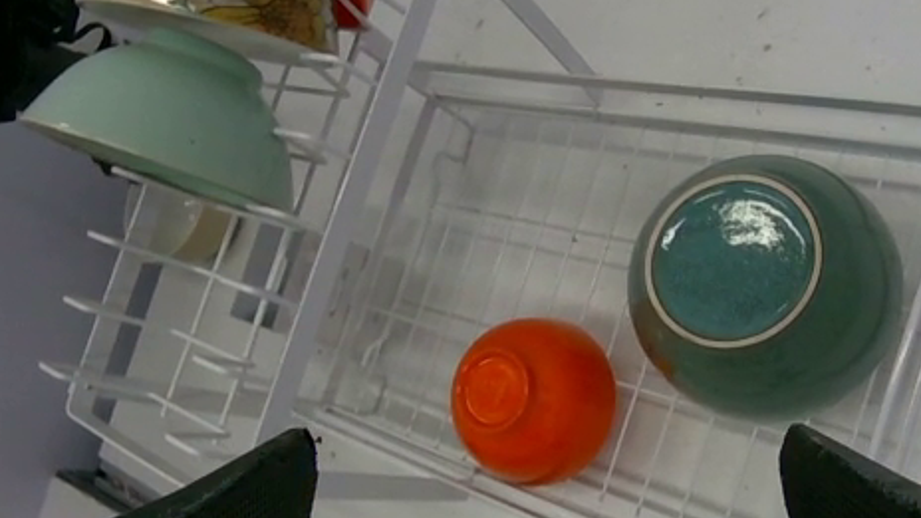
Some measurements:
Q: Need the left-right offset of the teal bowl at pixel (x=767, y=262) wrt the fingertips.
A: 10.8 cm to the right
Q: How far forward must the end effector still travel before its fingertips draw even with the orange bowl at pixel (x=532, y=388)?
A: 19.1 cm
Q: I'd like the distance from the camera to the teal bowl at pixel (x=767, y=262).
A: 39.4 cm
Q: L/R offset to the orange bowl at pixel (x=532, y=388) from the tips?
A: 1.3 cm to the left
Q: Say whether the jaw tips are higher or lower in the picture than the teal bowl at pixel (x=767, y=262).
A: lower
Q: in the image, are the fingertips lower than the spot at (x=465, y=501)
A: no
